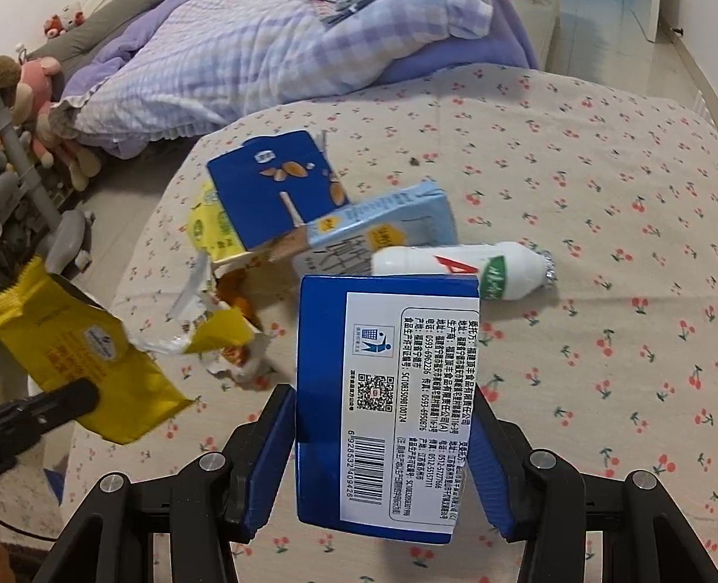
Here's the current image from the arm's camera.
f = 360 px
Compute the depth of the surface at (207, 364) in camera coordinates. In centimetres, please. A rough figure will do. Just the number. 26
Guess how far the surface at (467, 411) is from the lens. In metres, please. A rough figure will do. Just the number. 0.10
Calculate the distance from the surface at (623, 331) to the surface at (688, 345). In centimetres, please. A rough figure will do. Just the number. 6
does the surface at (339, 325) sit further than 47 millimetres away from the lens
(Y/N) Y
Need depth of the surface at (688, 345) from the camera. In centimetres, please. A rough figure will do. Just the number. 17
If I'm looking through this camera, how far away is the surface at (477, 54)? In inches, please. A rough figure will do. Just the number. 14
